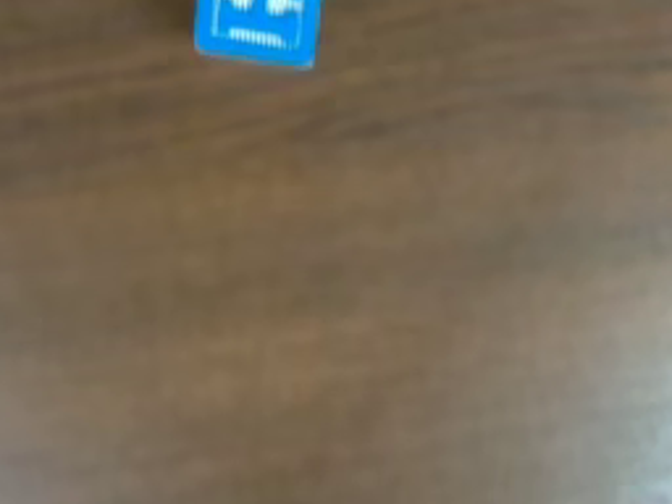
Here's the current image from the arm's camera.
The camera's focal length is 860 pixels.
- Give the 3D distance separating the point at (x=455, y=384) and the point at (x=17, y=384).
[A] 27.5cm [B] 13.4cm [C] 56.5cm
- B
- What's the spatial distance between the point at (x=266, y=43) and the point at (x=607, y=185)?
[A] 11.8cm [B] 20.9cm
- A
- Tell which is farther away: the point at (x=266, y=43) or the point at (x=641, y=292).
[A] the point at (x=266, y=43) [B] the point at (x=641, y=292)
- B
- Say how far the point at (x=641, y=292) is from the point at (x=229, y=198).
[A] 13.8cm [B] 21.2cm [C] 50.0cm [D] 32.5cm
- A
